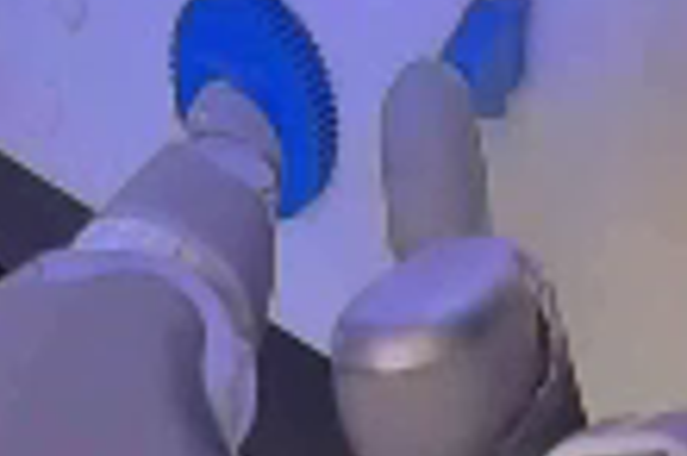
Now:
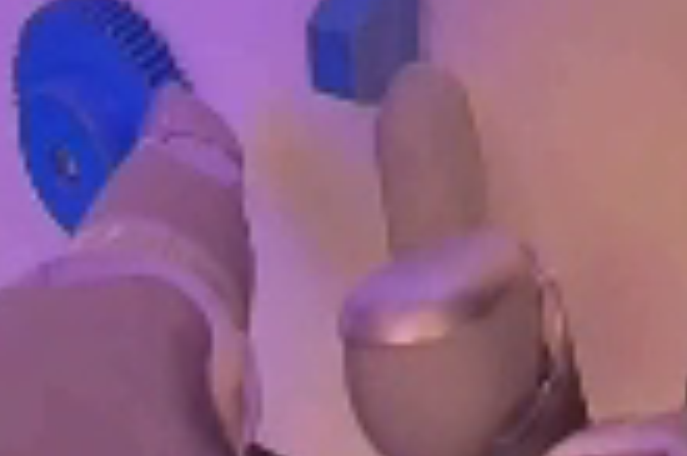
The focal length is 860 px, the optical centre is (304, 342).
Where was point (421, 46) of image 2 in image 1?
[524, 77]
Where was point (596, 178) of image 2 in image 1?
[657, 199]
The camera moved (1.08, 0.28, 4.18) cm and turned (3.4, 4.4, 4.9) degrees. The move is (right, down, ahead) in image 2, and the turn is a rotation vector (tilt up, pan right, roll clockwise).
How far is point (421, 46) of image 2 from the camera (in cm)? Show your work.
In image 1: (524, 77)
Lens distortion: too large to triangulate
Depth by eye ≈ 15.5 cm
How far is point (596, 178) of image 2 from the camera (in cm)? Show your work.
In image 1: (657, 199)
Lens distortion: too large to triangulate
Depth by eye ≈ 14.7 cm
